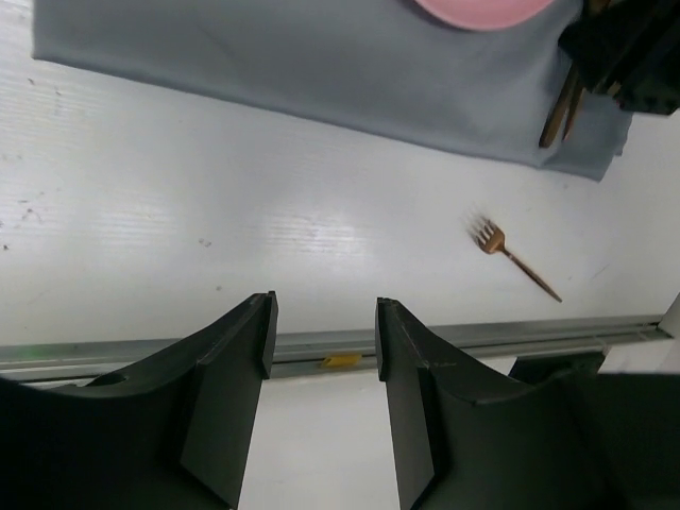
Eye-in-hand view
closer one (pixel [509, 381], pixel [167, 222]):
Pixel [509, 381]
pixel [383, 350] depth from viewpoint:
13.4 cm
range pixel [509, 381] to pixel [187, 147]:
24.4 cm
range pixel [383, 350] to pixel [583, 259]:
45.4 cm
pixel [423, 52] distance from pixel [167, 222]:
20.9 cm
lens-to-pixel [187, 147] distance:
26.2 cm
